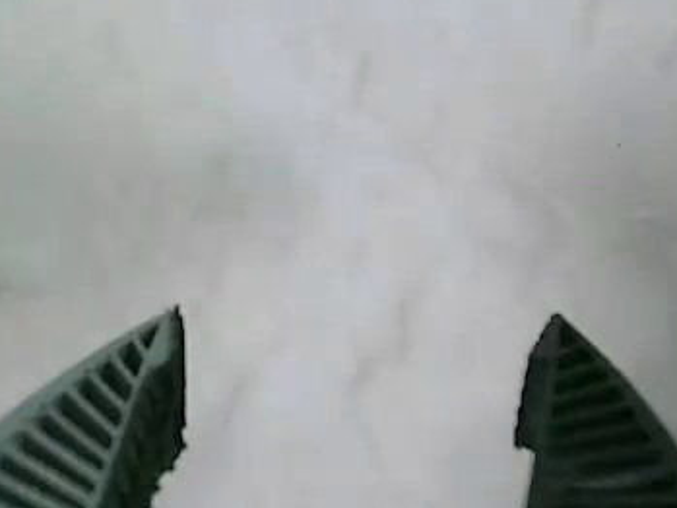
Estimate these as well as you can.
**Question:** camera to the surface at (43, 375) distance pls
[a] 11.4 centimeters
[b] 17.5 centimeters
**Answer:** [b]

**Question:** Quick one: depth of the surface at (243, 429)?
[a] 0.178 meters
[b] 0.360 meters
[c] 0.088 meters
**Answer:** [a]

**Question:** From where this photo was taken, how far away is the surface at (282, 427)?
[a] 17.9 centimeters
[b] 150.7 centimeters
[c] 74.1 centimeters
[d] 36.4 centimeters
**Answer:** [a]

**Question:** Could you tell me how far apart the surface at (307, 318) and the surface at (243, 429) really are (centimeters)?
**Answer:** 2.5 centimeters

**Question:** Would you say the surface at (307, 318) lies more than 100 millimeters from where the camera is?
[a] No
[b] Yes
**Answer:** [b]

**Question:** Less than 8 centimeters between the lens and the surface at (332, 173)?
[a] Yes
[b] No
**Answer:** [b]

